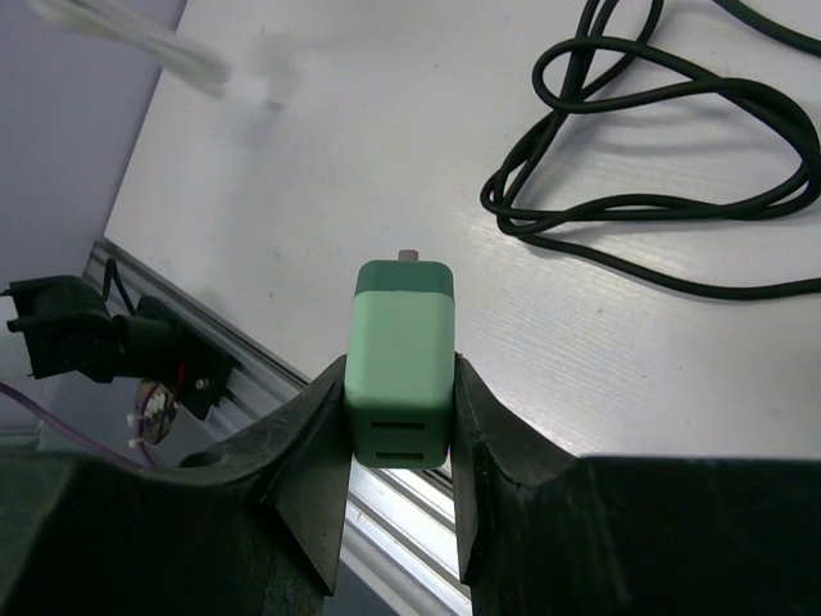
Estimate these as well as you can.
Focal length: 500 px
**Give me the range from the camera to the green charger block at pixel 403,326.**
12.4cm

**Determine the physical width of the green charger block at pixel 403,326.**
2.6cm

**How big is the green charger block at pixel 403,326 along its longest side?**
5.5cm

